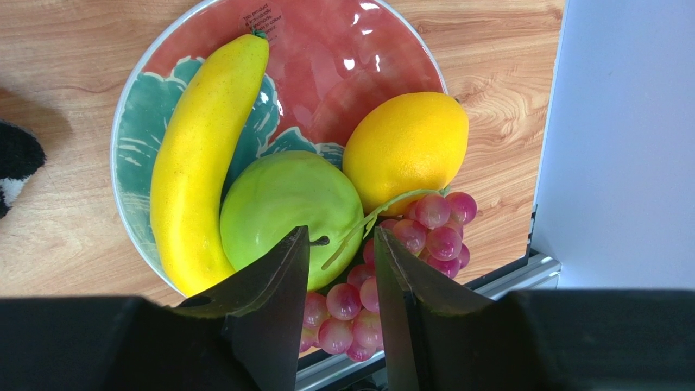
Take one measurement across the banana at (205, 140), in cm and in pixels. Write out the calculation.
Real span ≈ 12.8 cm
Edges: (183, 294), (220, 47)
Span in the image = sqrt((220 - 183)^2 + (294 - 47)^2) = 250 px
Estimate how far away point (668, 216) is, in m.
0.335
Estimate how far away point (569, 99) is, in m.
0.374
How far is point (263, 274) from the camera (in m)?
0.092
